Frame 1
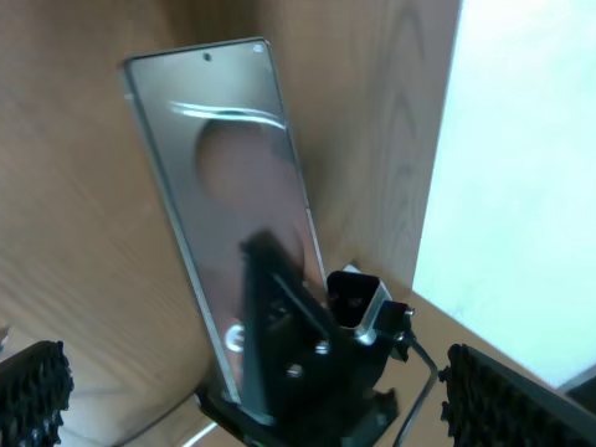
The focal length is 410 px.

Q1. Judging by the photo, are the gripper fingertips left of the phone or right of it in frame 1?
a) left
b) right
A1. b

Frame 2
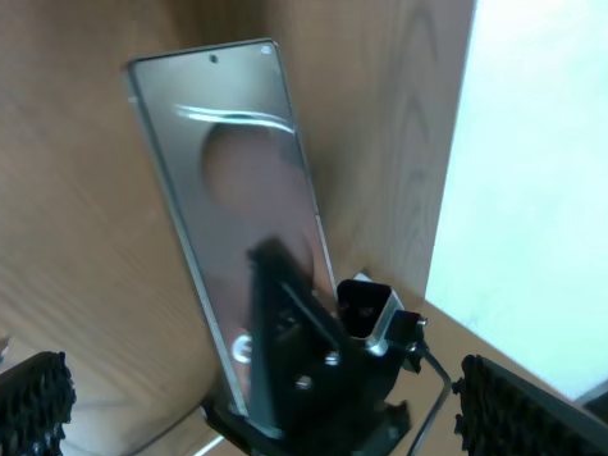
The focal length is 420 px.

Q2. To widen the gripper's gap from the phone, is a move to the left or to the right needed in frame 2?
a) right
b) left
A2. a

